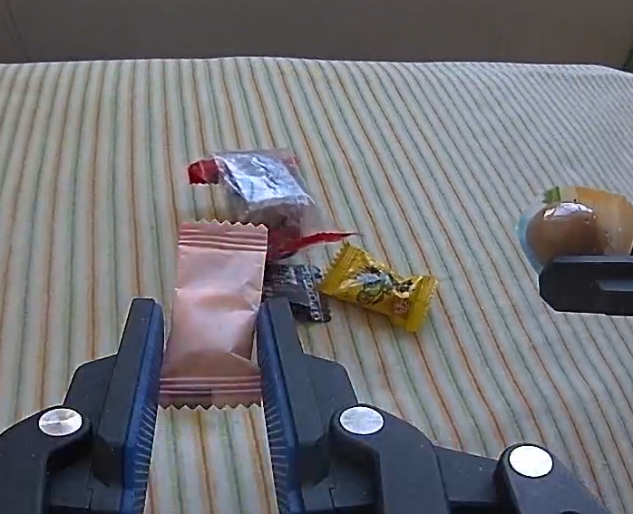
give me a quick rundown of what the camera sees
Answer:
A dark gripper is reaching over a striped cloth surface, with a small wrapped packet between its jaws. A few other wrapped items lie just beyond it, in yellow, dark and clear-and-red wrappers. Off to the right there's a brown, shiny round item in a clear wrapper, partly behind a dark part.
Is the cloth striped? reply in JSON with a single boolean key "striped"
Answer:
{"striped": true}
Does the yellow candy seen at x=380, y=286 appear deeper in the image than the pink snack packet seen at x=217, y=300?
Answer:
yes
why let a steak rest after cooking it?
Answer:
Resting lets the juices settle so less runs out when you cut it.
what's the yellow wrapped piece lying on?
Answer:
It's lying on the striped cloth.
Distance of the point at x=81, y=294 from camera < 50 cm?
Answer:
yes
